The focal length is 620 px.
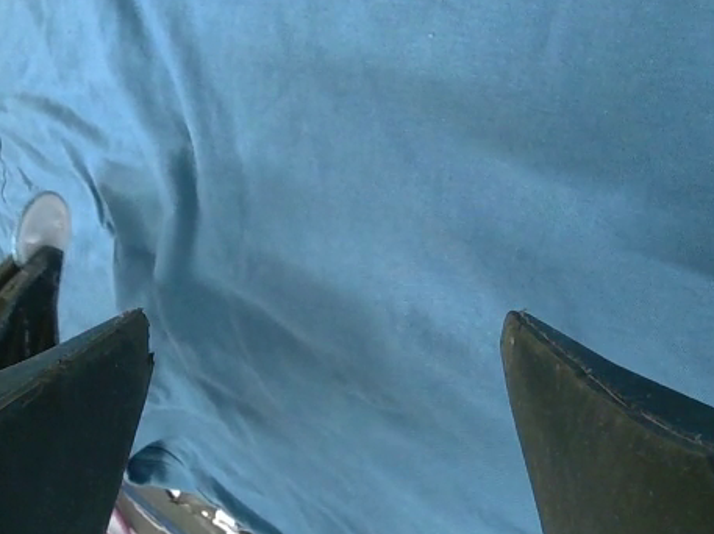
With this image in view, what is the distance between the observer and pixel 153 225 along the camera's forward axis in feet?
1.004

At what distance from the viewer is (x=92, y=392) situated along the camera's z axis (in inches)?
4.57

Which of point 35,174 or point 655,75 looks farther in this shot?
point 35,174

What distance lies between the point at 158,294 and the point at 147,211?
0.050 meters

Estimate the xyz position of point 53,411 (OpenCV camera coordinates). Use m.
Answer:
(-0.050, 0.024, 0.101)

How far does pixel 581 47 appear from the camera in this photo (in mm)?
153

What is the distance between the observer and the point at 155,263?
1.050 feet

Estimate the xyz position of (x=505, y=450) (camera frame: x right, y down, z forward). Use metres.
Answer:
(0.055, 0.068, 0.230)

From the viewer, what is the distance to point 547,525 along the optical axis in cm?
12.1

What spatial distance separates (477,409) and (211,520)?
0.954 ft

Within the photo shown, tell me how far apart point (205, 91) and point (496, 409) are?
16.5 cm

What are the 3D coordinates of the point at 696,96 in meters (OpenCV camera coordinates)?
(0.079, -0.040, 0.143)

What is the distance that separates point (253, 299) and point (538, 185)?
15.0 cm

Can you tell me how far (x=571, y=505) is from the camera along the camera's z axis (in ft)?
0.351

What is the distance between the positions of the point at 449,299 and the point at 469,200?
3.9 cm

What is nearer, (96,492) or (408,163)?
(96,492)

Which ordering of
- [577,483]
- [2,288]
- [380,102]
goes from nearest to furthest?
[577,483] < [380,102] < [2,288]

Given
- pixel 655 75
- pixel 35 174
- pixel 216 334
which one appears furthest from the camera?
pixel 35 174

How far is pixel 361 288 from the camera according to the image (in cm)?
23.8

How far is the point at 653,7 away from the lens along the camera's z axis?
14.0cm

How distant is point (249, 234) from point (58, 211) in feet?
0.369

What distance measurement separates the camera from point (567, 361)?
4.34 inches

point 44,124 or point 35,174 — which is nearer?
point 44,124
